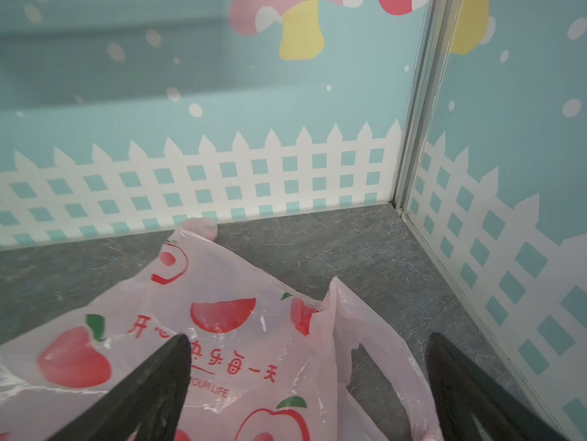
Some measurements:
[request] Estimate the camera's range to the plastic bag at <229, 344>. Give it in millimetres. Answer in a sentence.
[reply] Relative to the camera, the plastic bag at <229, 344> sits at a depth of 238 millimetres.
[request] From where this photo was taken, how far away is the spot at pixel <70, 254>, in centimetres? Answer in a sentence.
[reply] The spot at pixel <70, 254> lies at roughly 46.7 centimetres from the camera.
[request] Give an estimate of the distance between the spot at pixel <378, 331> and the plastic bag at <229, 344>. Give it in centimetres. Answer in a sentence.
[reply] From the spot at pixel <378, 331> to the plastic bag at <229, 344> it is 14.3 centimetres.
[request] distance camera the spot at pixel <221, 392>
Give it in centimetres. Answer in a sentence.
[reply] In camera coordinates, the spot at pixel <221, 392> has a depth of 23.8 centimetres.
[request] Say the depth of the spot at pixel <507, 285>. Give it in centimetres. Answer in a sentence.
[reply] The camera is separated from the spot at pixel <507, 285> by 31.1 centimetres.
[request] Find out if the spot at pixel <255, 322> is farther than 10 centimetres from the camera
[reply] yes
